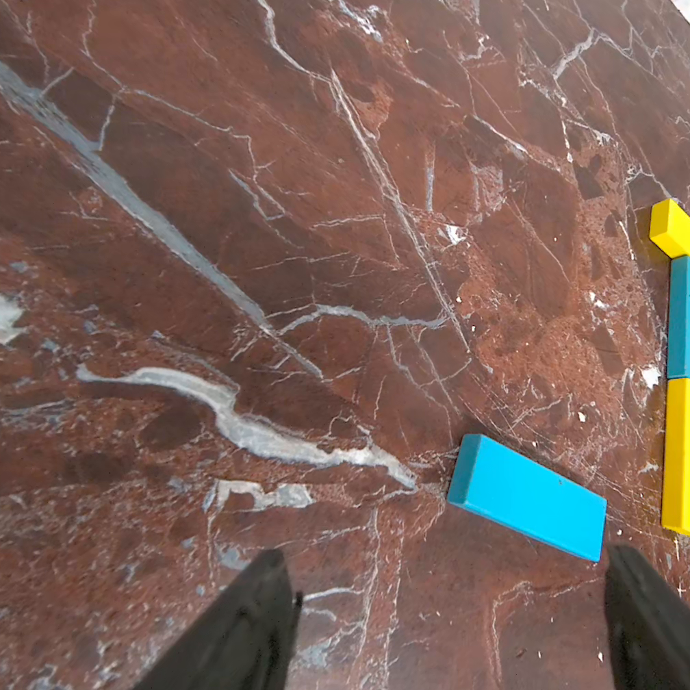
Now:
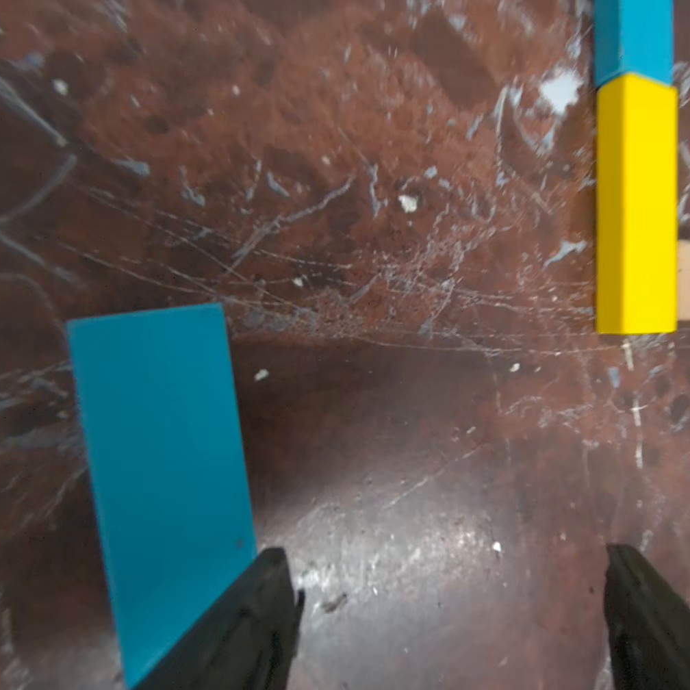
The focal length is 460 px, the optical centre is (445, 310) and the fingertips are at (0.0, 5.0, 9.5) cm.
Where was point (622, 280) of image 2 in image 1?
[681, 494]
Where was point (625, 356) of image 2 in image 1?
[675, 549]
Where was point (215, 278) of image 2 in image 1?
[505, 431]
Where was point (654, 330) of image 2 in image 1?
out of view
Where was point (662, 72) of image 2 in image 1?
out of view
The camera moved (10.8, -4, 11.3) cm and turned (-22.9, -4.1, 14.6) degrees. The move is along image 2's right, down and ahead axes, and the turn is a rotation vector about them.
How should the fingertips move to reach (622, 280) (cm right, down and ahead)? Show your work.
Same point in image 1: (681, 494)
Lens distortion: small
Without the rotation = (681, 494) rotated by (22.9, 4.1, -14.6) degrees = (727, 239)
Shift in x = 727 - 622 = 105 px
Pixels from centre = 727 - 445 = 282 px
Depth = (focal length · move right - pixels from centre · move ahead) / shift = (460 · 10.8 - 282 · 11.3) / 105 = (4968 - 3186.6) / 105 = 1781.4 / 105 = 17.0 cm
Right of the camera = (x - centre x) · depth / focal length = (622 - 445) · 17.0 / 460 = 6.5 cm
Down from the camera = (y - centre y) · depth / focal length = (280 - 310) · 17.0 / 460 = -1.1 cm
From the fingertips = (right, down, depth) - fingertips = (6.5, -1.1, 17.0) - (0.0, 5.0, 9.5) = (6.5, -6.1, 7.5) cm
If I closed now, would that point be between the fingertips? no
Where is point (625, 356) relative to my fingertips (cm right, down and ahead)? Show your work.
Same point in image 1: (675, 549)
Lens distortion: small
Without the rotation = (675, 549) rotated by (22.9, 4.1, -14.6) degrees = (723, 290)
Shift in x = 723 - 625 = 98 px
Pixels from centre = 723 - 445 = 278 px
Depth = (focal length · move right - pixels from centre · move ahead) / shift = (460 · 10.8 - 278 · 11.3) / 98 = (4968 - 3141.4) / 98 = 1826.6 / 98 = 18.6 cm
Right of the camera = (x - centre x) · depth / focal length = (625 - 445) · 18.6 / 460 = 7.3 cm
Down from the camera = (y - centre y) · depth / focal length = (356 - 310) · 18.6 / 460 = 1.9 cm
From the fingertips = (right, down, depth) - fingertips = (7.3, 1.9, 18.6) - (0.0, 5.0, 9.5) = (7.3, -3.1, 9.1) cm
If I closed now, would that point be between the fingertips? no
